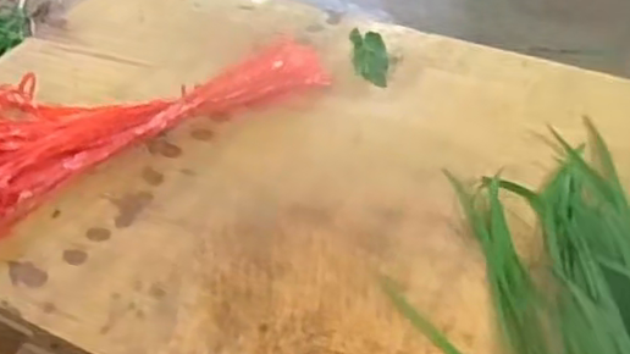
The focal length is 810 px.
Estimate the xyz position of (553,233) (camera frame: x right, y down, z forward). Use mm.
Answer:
(167, 40, 566)

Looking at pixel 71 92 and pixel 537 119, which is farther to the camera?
pixel 71 92

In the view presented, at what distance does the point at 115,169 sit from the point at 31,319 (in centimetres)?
15.4

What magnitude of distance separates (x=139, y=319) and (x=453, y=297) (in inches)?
8.41

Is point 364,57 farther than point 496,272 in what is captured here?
Yes

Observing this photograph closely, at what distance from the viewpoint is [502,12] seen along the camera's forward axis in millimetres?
2087

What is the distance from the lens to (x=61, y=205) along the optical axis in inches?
25.48

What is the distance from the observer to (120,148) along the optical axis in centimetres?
68.2

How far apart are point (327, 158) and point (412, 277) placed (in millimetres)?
151

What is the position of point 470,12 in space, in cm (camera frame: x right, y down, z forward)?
(40.0, -42.2, 209.1)

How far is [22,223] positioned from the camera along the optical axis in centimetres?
63.4

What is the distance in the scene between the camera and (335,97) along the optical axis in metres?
0.741

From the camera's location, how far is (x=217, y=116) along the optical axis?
729mm

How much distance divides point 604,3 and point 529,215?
167.1cm

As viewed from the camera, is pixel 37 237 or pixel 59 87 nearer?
pixel 37 237

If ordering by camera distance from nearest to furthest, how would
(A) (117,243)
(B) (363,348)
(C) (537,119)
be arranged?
(B) (363,348), (A) (117,243), (C) (537,119)

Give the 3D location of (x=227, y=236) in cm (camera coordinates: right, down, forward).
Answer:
(-6.5, 4.4, 60.7)

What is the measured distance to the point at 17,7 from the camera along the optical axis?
2.183 meters

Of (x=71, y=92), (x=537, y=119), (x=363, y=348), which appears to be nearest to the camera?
(x=363, y=348)

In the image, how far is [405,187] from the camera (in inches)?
24.82

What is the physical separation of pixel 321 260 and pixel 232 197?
102 mm

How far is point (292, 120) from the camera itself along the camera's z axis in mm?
723

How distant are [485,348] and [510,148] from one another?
0.197m
